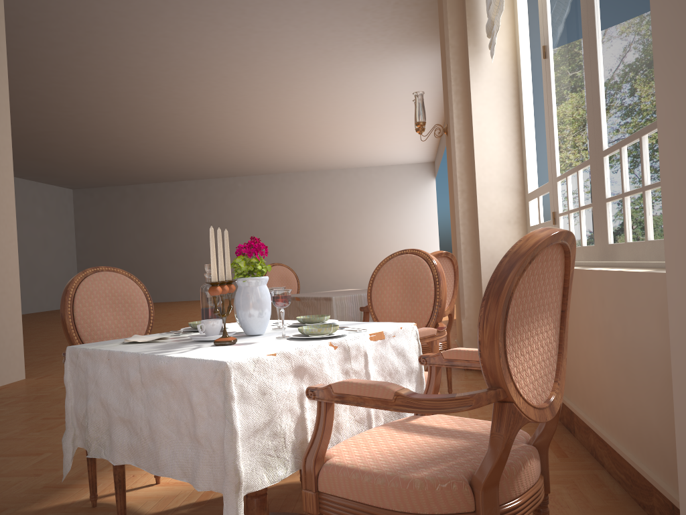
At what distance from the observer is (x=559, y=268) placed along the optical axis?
1.33 m

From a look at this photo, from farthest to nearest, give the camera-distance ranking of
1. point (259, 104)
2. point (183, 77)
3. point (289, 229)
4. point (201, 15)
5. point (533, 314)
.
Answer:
point (289, 229) > point (259, 104) > point (183, 77) > point (201, 15) > point (533, 314)

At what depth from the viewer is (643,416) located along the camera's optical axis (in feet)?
6.36

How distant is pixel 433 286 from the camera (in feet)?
8.00

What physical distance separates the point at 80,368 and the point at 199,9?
630 centimetres

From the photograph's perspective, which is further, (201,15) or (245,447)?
(201,15)

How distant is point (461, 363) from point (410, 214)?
57.6ft

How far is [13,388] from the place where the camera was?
16.5 ft

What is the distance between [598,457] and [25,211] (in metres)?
18.6

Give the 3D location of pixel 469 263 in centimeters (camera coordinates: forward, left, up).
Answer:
(464, -99, 1)

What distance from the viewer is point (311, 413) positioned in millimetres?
1512

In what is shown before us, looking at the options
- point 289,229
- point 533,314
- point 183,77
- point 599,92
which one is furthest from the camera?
point 289,229

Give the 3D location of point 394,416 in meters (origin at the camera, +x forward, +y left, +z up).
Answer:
(1.78, -0.15, -0.45)

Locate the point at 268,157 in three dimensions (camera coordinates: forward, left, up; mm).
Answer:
(16526, 2078, 2987)

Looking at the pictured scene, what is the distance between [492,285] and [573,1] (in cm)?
243

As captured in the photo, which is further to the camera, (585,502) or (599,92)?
(599,92)

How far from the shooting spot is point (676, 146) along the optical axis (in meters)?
0.83

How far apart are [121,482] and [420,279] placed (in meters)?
1.34

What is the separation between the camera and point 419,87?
10.7m

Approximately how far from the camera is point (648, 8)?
210cm

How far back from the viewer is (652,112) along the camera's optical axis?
2.12 meters

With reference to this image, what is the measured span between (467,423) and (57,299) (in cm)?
1985

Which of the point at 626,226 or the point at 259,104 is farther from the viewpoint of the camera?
the point at 259,104
